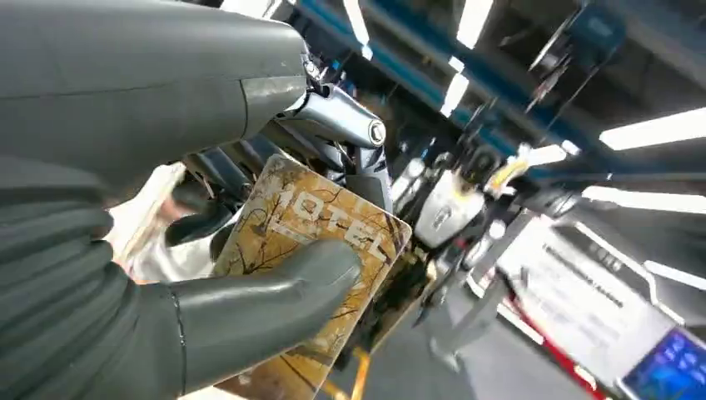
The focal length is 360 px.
**Question:** From the camera, how far is the surface at [577, 320] in meters?
**Answer:** Around 5.20m

**Question:** How much distance separates the camera from the surface at [678, 338] in meters?
**Answer:** Around 5.18m

**Question:** What depth does the camera see the surface at [675, 348] at in meters?
**Answer:** Around 5.18m

